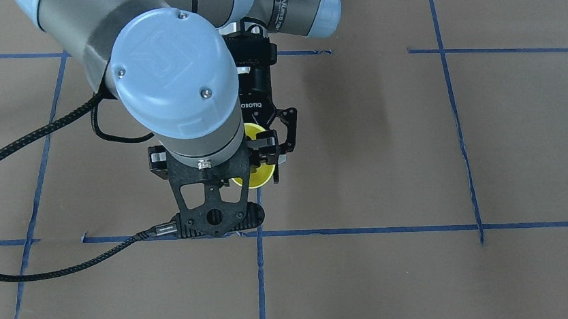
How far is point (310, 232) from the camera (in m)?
0.84
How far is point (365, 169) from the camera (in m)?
0.90
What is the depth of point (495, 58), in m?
1.02
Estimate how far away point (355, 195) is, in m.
0.88
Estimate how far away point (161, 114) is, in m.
0.29
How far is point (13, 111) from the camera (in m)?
0.92
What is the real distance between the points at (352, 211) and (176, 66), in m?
0.61
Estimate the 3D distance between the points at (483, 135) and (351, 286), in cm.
41.2
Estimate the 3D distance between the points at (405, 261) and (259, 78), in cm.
41.6
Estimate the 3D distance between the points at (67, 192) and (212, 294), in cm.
32.7
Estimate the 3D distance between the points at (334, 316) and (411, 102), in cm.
46.2
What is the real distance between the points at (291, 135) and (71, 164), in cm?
46.8
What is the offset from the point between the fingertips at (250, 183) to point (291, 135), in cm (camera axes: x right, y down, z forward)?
5.6, -6.7, 0.2
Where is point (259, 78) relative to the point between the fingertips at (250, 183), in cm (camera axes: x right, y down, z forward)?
1.2, -14.4, -0.6
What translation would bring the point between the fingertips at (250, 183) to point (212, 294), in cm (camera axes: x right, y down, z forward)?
-7.6, 18.7, 13.7
